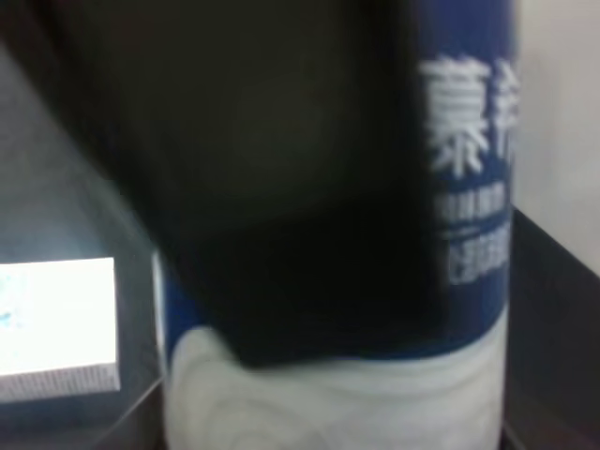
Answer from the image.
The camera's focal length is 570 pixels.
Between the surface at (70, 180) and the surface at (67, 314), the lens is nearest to the surface at (67, 314).
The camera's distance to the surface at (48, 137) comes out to 17.3 inches.
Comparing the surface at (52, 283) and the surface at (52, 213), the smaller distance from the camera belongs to the surface at (52, 283).
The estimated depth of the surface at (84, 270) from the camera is 13.5 inches.
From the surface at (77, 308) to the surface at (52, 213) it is 4.2 inches.
